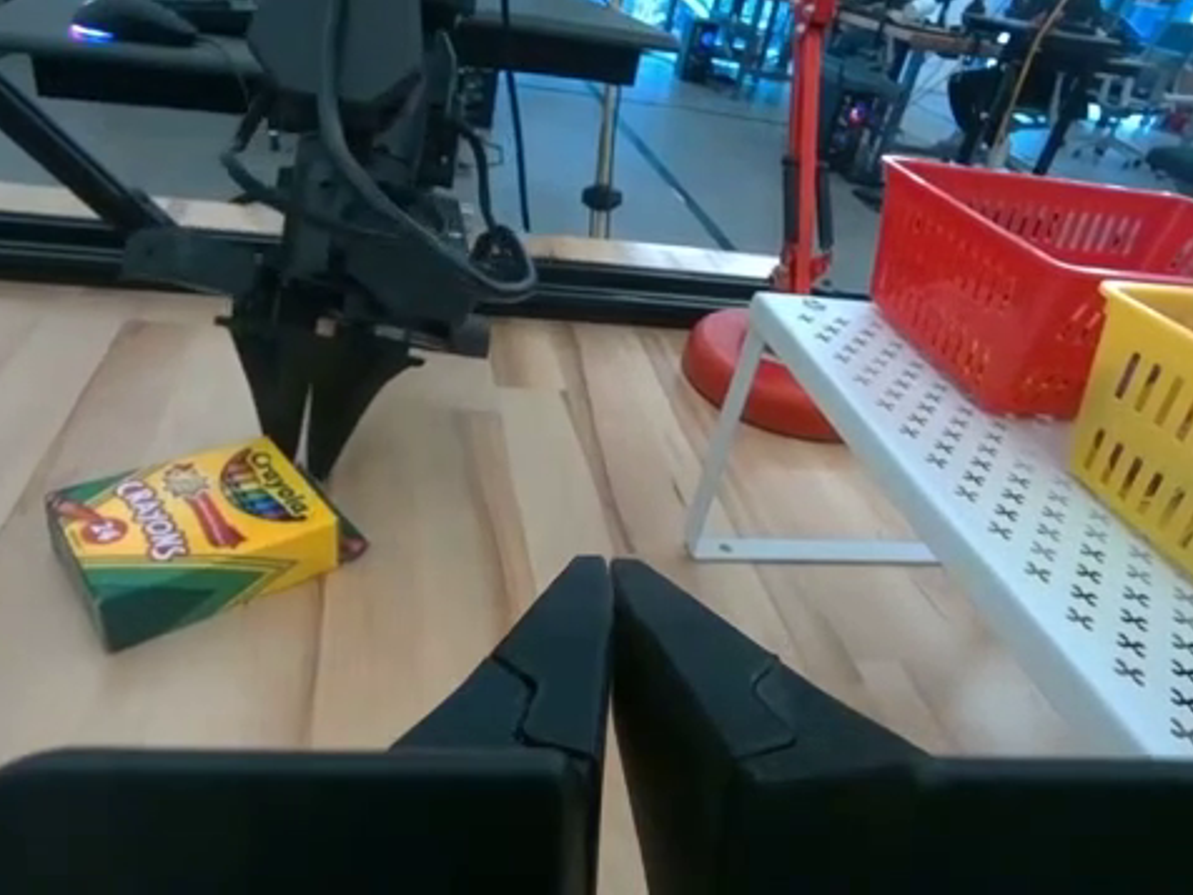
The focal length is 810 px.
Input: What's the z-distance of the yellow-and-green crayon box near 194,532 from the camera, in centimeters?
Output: 32.7 centimeters
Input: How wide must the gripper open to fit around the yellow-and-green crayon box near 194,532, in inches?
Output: 3.9 inches
